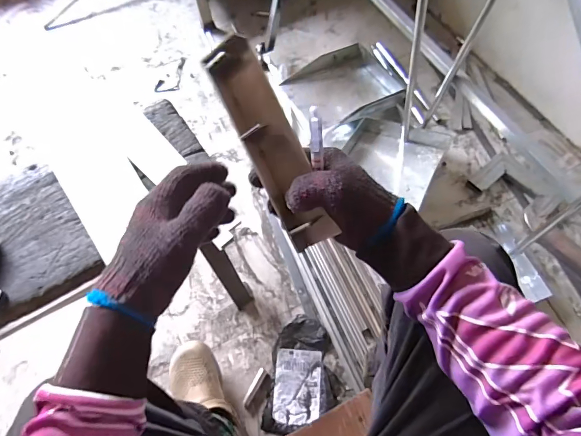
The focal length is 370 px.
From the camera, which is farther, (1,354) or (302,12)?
(302,12)

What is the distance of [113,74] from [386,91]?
90.8 cm

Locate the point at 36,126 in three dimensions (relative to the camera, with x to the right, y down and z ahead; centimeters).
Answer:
(-79.2, -28.5, 115.6)

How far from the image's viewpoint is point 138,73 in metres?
1.24

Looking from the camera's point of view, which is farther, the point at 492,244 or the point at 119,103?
the point at 119,103

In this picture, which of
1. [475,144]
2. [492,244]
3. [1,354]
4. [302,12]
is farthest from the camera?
[302,12]

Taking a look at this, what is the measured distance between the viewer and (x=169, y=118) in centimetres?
65.3

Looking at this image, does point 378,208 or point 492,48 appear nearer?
point 378,208

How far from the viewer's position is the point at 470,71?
4.012 ft

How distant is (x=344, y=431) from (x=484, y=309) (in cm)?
36.7

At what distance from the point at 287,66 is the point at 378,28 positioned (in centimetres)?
40.7

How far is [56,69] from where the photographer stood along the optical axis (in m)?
1.26

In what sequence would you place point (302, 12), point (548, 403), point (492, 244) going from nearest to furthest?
point (548, 403) → point (492, 244) → point (302, 12)

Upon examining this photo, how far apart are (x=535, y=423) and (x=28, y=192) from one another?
705mm

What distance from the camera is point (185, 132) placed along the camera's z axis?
2.089 ft

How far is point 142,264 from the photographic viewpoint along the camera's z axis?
0.940 ft

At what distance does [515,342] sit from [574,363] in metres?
0.04

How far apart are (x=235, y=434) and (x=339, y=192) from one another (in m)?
0.60

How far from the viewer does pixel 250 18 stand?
4.444ft

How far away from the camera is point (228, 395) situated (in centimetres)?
80.4

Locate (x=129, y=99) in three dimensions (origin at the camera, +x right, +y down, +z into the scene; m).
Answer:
(-0.515, -0.378, 1.183)

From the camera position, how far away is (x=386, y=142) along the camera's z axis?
3.524 feet

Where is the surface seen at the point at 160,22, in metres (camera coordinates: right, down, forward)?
(-0.476, -0.718, 1.358)
